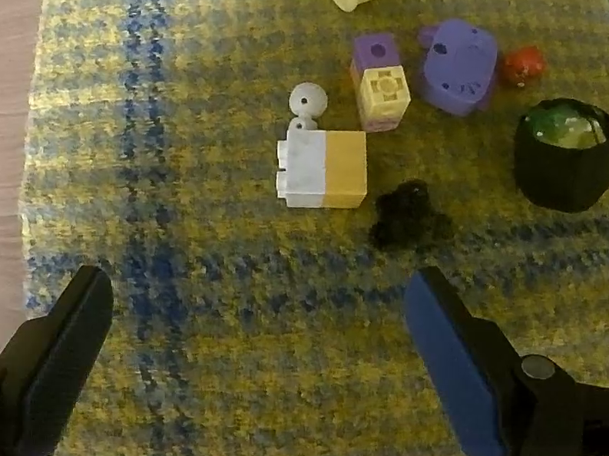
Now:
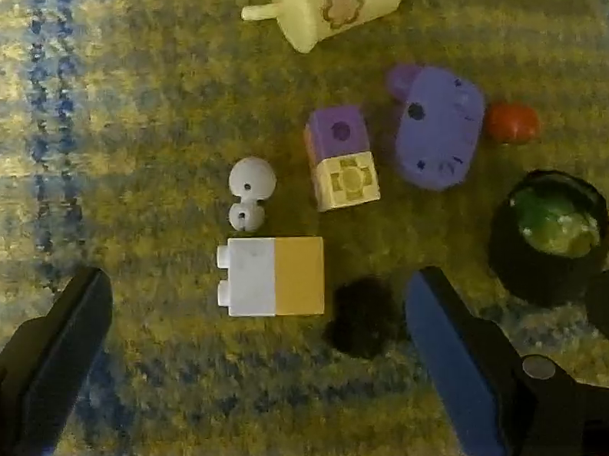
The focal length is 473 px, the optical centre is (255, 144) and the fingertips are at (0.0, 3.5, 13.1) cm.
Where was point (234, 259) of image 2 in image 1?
[290, 147]
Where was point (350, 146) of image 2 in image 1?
[385, 61]
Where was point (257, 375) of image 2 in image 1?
[307, 272]
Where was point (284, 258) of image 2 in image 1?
[333, 149]
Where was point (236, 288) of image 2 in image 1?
[292, 174]
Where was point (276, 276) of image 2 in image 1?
[326, 164]
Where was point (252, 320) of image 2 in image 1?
[304, 219]
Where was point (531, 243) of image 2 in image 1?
[543, 142]
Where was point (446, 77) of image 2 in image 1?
[464, 26]
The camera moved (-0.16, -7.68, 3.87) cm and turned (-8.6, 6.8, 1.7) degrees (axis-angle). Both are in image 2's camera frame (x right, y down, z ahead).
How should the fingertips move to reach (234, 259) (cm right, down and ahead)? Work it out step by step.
Match in image 1: (290, 147)
Lens distortion: small
Corrected for the turn = (290, 147) rotated by (8.6, -6.8, -1.7) degrees = (233, 75)
Disparity in y = 75 - 259 = -184 px
Pixels from centre = 75 - 144 = -69 px
Depth = (focal length * move down - pixels from centre * move ahead) / disparity = (473 * (-7.68) - (-69) * 3.87) / (-184) = (-3632.64 - (-267.03)) / (-184) = -3365.61 / (-184) = 18.3 cm
Right of the camera = (x - centre x) * depth / focal length = (234 - 255) * 18.3 / 473 = -0.8 cm
Down from the camera = (y - centre y) * depth / focal length = (259 - 144) * 18.3 / 473 = 4.4 cm
From the fingertips = (right, down, depth) - fingertips = (-0.8, 4.4, 18.3) - (0.0, 3.5, 13.1) = (-0.8, 0.9, 5.2) cm
If I closed now, would that point be between the fingertips? no
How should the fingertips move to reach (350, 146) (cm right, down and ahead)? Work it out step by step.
Match in image 1: (385, 61)
Lens distortion: small
Corrected for the turn = (385, 61) rotated by (8.6, -6.8, -1.7) degrees = (326, -15)
Disparity in y = -15 - 146 = -161 px
Pixels from centre = -15 - 144 = -159 px
Depth = (focal length * move down - pixels from centre * move ahead) / disparity = (473 * (-7.68) - (-159) * 3.87) / (-161) = (-3632.64 - (-615.33)) / (-161) = -3017.31 / (-161) = 18.7 cm
Right of the camera = (x - centre x) * depth / focal length = (350 - 255) * 18.7 / 473 = 3.8 cm
Down from the camera = (y - centre y) * depth / focal length = (146 - 144) * 18.7 / 473 = 0.1 cm
From the fingertips = (right, down, depth) - fingertips = (3.8, 0.1, 18.7) - (0.0, 3.5, 13.1) = (3.8, -3.4, 5.6) cm
If I closed now, would that point be between the fingertips? no
